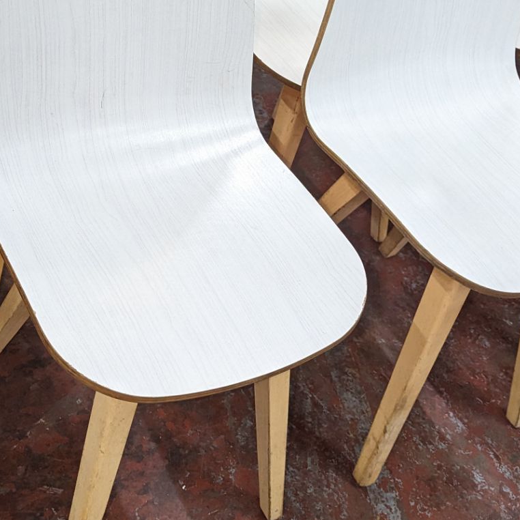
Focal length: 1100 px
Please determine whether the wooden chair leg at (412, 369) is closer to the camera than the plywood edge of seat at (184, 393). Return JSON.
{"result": false}
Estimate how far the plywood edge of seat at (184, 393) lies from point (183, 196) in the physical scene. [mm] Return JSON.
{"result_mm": 297}
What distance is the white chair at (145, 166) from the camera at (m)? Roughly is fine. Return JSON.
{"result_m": 1.35}
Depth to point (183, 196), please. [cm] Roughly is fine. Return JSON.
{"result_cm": 132}
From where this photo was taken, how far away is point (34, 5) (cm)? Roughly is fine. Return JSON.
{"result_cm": 121}
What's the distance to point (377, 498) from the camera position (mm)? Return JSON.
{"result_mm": 1483}
